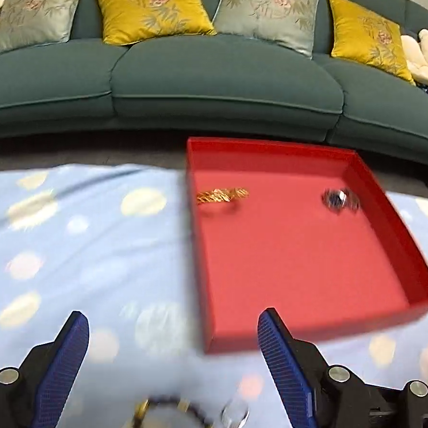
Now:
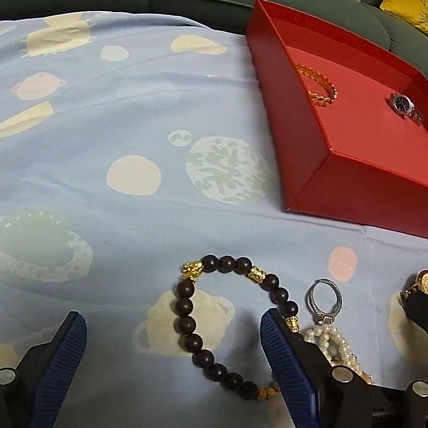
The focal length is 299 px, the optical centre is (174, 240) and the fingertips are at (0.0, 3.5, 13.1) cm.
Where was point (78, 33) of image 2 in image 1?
[47, 202]
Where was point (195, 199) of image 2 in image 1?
[141, 360]
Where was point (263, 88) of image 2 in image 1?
[194, 240]
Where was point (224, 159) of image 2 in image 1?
[162, 323]
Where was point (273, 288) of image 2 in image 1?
[195, 414]
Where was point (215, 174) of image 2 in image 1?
[155, 337]
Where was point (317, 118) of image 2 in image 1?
[211, 296]
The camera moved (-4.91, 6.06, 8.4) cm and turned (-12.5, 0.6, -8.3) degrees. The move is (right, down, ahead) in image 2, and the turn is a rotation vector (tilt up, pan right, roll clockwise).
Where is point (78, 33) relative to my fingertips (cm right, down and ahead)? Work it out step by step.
In image 1: (47, 202)
Lens distortion: too large to triangulate
Depth by eye ≈ 22.2 cm
Right of the camera ≈ -9.1 cm
Down from the camera ≈ -19.6 cm
From the fingertips = (right, down, depth) - fingertips = (-9.1, -19.6, 22.2) - (0.0, 3.5, 13.1) = (-9.1, -23.1, 9.1) cm
If I closed now, would that point be between the fingertips? no
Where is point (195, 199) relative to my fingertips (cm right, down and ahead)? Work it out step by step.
In image 1: (141, 360)
Lens distortion: too large to triangulate
Depth by eye ≈ 15.6 cm
Right of the camera = (x - centre x) × depth / focal length = (195 - 174) × 15.6 / 299 = 1.1 cm
Down from the camera = (y - centre y) × depth / focal length = (199 - 240) × 15.6 / 299 = -2.1 cm
From the fingertips = (right, down, depth) - fingertips = (1.1, -2.1, 15.6) - (0.0, 3.5, 13.1) = (1.1, -5.6, 2.5) cm
If I closed now, would that point be between the fingertips? no
